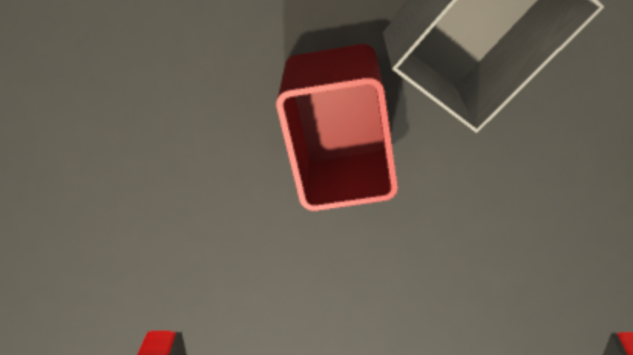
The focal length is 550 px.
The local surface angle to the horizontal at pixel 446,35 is 0°.
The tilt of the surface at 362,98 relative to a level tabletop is 0°.
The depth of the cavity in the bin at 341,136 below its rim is 3 inches.
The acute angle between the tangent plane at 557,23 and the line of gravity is 0°.
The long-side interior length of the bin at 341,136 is 4 inches.
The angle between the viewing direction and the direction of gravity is 33°.
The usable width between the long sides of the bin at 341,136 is 3 inches.
